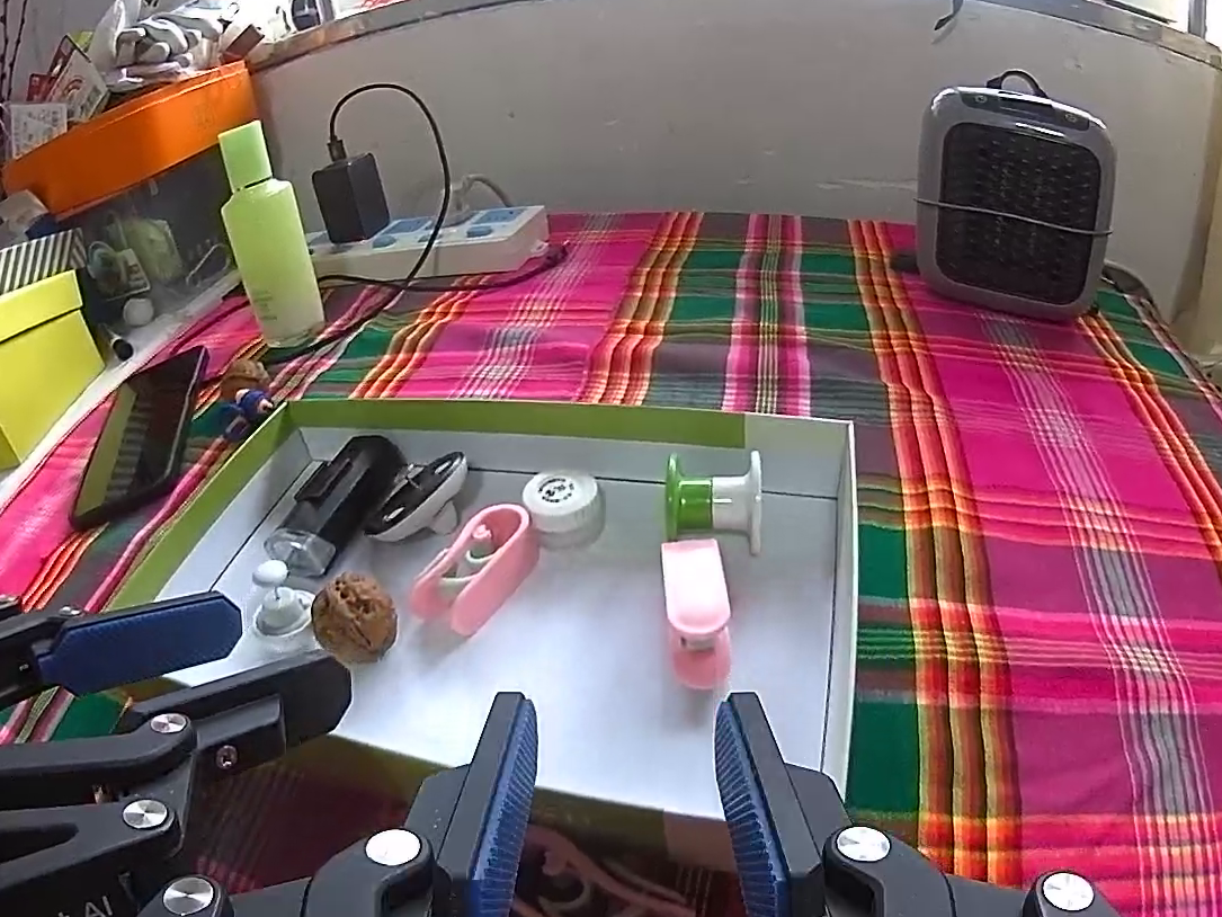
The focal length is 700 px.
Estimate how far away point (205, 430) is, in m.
0.35
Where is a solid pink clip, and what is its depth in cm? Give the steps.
Location: (489, 554)
Edge pixels: (435, 619), (528, 513)
Apparent span = √((528 − 435)² + (619 − 513)²) = 141 px
True span ≈ 4.8 cm
Distance from the camera = focal length × true span ÷ apparent span = 700 × 4.8 ÷ 141 = 23.8 cm
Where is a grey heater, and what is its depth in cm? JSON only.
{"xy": [1015, 174], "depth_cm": 29.1}
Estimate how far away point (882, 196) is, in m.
0.52
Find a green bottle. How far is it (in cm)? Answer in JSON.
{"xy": [264, 224], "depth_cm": 35.8}
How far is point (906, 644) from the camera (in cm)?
19.9
